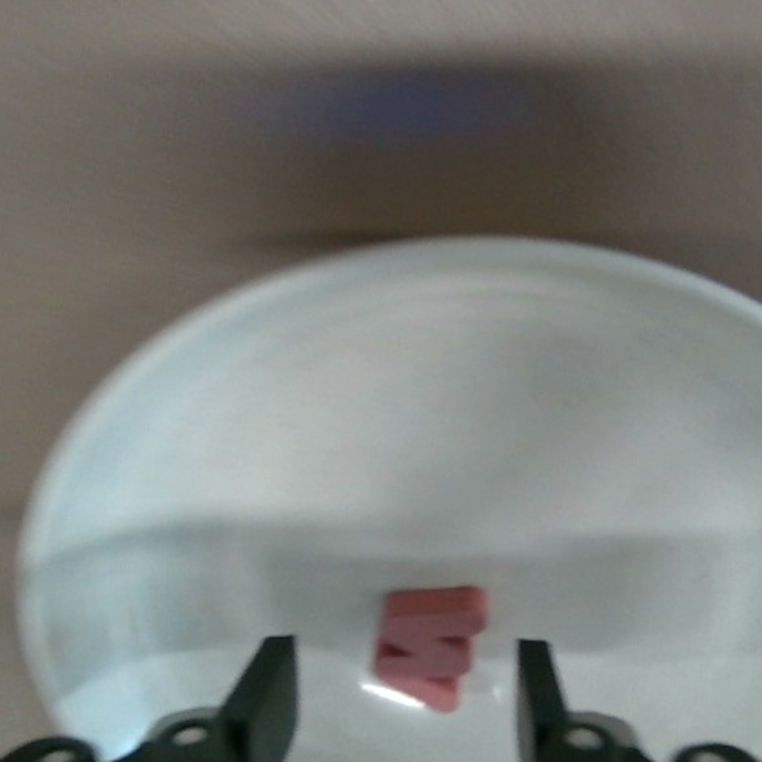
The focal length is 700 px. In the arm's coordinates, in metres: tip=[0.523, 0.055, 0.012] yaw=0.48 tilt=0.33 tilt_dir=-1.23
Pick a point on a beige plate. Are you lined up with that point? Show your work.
Beige plate: at (488, 401)
Spot straight below the gripper: (411, 663)
Offset right in the image ≈ 0.018 m
Offset up in the image ≈ 0.066 m
Image right, in the arm's axes = (cos(yaw), sin(yaw)) = (cos(0.48), sin(0.48)) = (0.887, 0.462)
Image up, in the arm's axes = (-sin(yaw), cos(yaw)) = (-0.462, 0.887)
Move = offset right · image right + offset up · image up = 0.018 · (0.887, 0.462) + 0.066 · (-0.462, 0.887) = (-0.015, 0.067) m
New position = tip + move = (0.523, 0.055) + (-0.015, 0.067) = (0.508, 0.122) m
Length of the move = √((-0.015)² + 0.067²) = 0.069 m
Lined up (within 0.02 m)? 0.069 ≥ 0.02, so no
